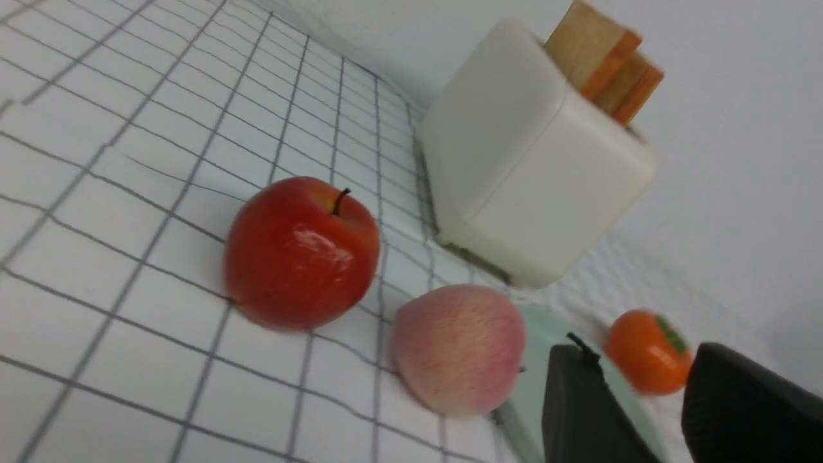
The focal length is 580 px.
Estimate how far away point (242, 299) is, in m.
0.283
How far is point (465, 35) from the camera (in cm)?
73.3
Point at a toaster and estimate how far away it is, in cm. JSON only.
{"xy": [533, 155], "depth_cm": 44.4}
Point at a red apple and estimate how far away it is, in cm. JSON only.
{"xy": [301, 253], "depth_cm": 26.9}
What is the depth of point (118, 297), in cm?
25.6
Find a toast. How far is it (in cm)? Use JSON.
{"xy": [588, 45], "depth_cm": 48.7}
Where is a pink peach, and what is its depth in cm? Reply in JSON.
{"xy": [457, 347], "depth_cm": 31.1}
